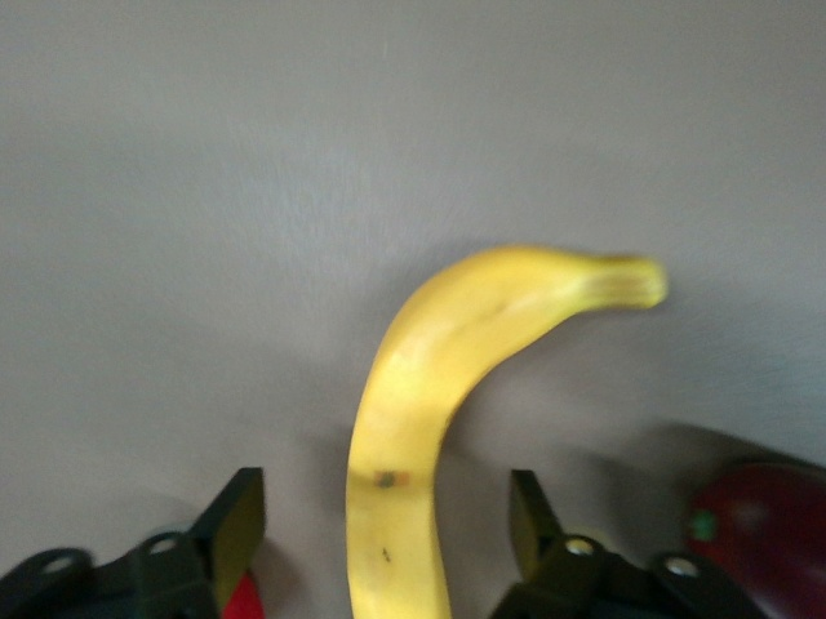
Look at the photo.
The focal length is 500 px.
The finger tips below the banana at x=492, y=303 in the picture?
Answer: yes
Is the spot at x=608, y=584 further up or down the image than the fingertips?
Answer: down
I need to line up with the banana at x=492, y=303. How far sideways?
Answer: 3.5 centimeters to the right
